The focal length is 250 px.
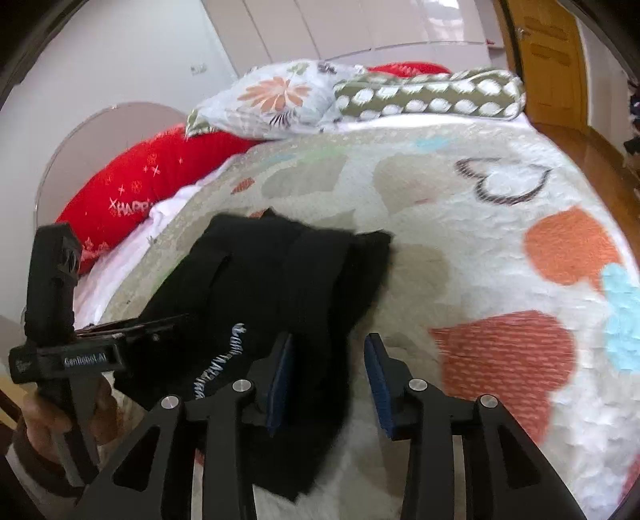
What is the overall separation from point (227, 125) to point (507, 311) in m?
0.663

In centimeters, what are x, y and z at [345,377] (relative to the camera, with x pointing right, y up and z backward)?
(1.0, -5.5, -12.5)

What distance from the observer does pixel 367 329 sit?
0.481ft

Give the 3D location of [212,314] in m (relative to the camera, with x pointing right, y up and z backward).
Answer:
(-0.078, -0.026, -0.155)

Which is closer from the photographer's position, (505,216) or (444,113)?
(505,216)

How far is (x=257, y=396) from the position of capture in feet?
0.247

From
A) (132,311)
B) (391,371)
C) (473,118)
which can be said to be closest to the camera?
(391,371)

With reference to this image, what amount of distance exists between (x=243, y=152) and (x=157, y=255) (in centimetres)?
40.7

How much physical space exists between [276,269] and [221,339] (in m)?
0.057

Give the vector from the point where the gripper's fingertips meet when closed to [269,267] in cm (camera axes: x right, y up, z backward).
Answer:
(-3.7, 4.2, -2.7)

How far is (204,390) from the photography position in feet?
0.379

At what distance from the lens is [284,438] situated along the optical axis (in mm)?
99

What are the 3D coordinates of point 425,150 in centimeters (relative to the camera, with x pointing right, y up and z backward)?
(13.1, 16.5, -27.5)

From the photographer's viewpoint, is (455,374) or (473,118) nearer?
(455,374)

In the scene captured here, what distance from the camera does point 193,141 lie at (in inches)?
21.17

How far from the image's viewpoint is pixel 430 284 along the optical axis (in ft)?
0.486

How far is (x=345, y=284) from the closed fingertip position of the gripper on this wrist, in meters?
0.034

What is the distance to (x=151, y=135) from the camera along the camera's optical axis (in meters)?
1.165

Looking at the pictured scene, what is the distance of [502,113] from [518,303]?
42.1cm

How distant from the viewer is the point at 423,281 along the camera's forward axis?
0.497 feet

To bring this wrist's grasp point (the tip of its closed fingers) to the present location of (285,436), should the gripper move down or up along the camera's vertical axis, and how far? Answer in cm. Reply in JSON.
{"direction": "down", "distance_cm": 4.1}

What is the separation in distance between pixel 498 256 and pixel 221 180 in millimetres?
509

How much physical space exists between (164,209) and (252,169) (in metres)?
0.315

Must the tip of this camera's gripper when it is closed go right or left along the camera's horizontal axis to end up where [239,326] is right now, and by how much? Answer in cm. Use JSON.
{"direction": "left", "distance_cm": 5.5}

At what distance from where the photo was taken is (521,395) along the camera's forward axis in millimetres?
85

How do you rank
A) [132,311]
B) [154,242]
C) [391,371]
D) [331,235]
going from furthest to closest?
[154,242] → [132,311] → [331,235] → [391,371]

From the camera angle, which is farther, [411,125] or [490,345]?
[411,125]
